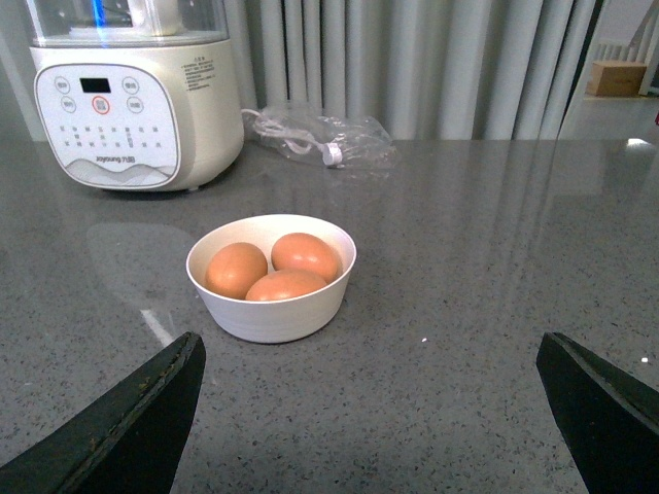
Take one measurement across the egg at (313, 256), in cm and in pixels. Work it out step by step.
Physical size ≈ 5.2 cm
Opposite edges: (273, 246), (340, 264)
Size in pixels = √((340 - 273)² + (264 - 246)²) = 69 px
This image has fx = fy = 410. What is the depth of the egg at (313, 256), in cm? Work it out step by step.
Distance from the camera = focal length × physical size / size in pixels = 410 × 5.2 / 69 = 30.9 cm
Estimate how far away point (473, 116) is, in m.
0.703
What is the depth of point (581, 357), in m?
0.086
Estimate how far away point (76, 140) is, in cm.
43.8
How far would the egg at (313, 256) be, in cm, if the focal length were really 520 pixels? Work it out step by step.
Distance from the camera = focal length × physical size / size in pixels = 520 × 5.2 / 69 = 39.2 cm
